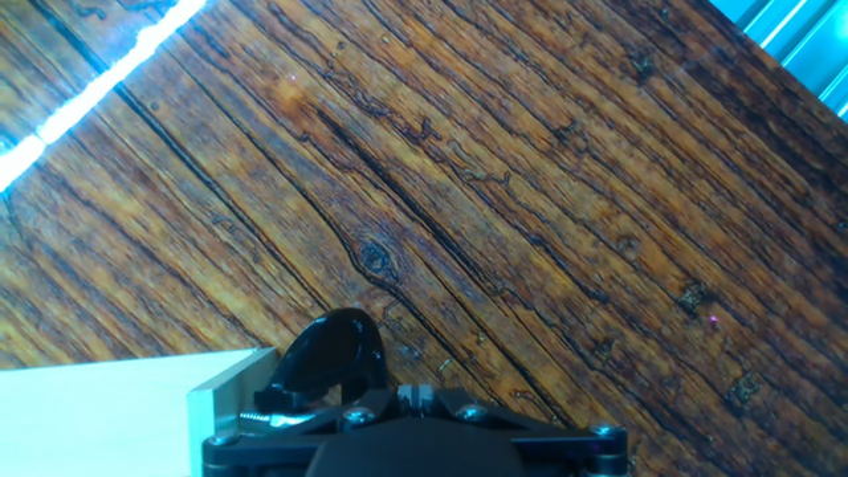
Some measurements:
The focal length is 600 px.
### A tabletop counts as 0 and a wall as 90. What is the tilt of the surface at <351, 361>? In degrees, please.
64

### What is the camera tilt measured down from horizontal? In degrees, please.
85

